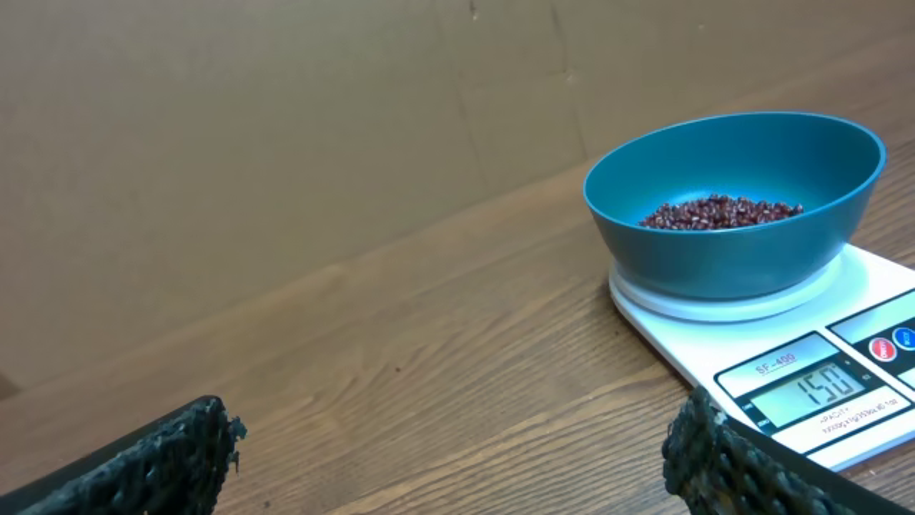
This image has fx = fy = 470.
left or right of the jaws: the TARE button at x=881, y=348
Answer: Right, I think.
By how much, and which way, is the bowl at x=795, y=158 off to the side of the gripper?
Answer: Maybe 23.5 cm to the right.
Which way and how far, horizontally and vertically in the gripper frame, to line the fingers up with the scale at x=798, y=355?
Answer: The sideways and vertical offset from the gripper's axis to the scale at x=798, y=355 is 18.9 cm to the right and 8.9 cm down.
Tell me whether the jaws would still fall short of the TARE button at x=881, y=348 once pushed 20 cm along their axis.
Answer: no
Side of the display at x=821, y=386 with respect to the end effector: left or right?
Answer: Pretty sure it's right.
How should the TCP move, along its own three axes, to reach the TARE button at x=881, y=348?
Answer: Go 22.6 cm to the right, 7.9 cm down and 13.0 cm forward.
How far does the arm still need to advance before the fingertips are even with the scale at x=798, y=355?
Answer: Looks like 13.6 cm.
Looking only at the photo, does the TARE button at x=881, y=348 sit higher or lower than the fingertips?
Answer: In the photo, the TARE button at x=881, y=348 appears higher than the fingertips.
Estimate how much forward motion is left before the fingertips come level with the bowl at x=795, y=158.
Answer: It's 25.1 cm.
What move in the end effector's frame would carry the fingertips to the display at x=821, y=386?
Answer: Using the gripper's own axes, the move from the fingertips to the display at x=821, y=386 is 19.0 cm to the right, 9.4 cm down and 11.6 cm forward.
